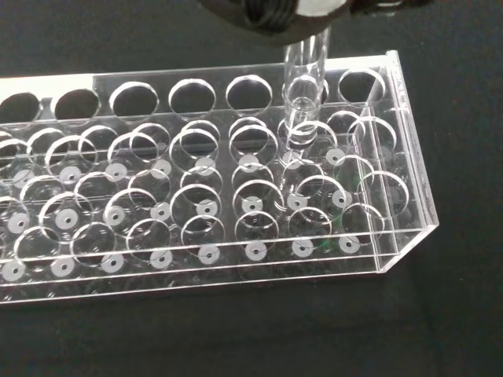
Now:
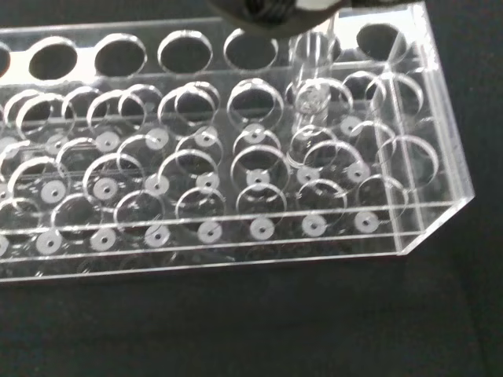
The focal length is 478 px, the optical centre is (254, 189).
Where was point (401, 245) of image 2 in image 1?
[379, 264]
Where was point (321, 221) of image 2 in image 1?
[309, 244]
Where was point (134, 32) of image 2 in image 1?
[148, 80]
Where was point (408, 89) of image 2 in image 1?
[384, 129]
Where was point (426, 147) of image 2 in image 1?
[400, 180]
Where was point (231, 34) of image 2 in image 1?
[232, 81]
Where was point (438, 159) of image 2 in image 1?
[410, 190]
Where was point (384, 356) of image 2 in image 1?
[366, 365]
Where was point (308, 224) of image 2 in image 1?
[297, 246]
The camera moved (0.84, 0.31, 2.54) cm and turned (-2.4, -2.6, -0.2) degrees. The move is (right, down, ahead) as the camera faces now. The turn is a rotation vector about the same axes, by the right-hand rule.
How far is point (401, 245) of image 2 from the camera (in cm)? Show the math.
Same point in image 1: (379, 264)
Lens distortion: small
Corrected for the turn = (379, 264) rotated by (2.4, 2.6, 0.2) degrees = (401, 245)
Disparity in x = 401 - 401 = 0 px, too small to triangulate
Depth by eye ≈ 20.3 cm
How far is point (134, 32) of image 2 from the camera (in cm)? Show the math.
Same point in image 1: (148, 80)
Lens distortion: small
Corrected for the turn = (148, 80) rotated by (2.4, 2.6, 0.2) degrees = (170, 59)
Disparity in x = 170 - 134 = 36 px
Pixels from centre = 170 - 254 = -84 px
Depth = (focal length · move right - pixels from centre · move ahead) / disparity = (478 · 0.84 - (-84) · 2.54) / 36 = (401.52 - (-213.36)) / 36 = 614.88 / 36 = 17.1 cm
